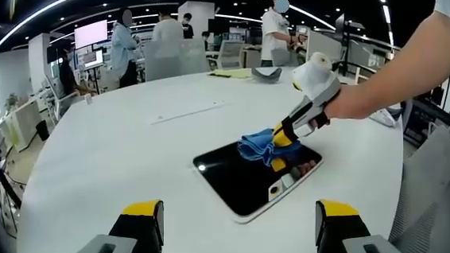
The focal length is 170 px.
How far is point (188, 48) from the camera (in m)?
1.124
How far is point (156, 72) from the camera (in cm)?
102.7
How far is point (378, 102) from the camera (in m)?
0.206
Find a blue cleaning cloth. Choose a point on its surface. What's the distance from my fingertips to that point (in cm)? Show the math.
Where the fingertips would meet: at (232, 193), depth: about 12.4 cm
Blue cleaning cloth: at (255, 146), depth: about 33.3 cm
Forward = object depth - fingertip depth = 33.3 - 12.4 = 20.9 cm
Right of the fingertips: about 4.3 cm
Down from the fingertips: about -1.3 cm
Distance = sqrt(forward^2 + right^2 + down^2) = sqrt(20.9^2 + 4.3^2 + (-1.3)^2) = 21.4 cm
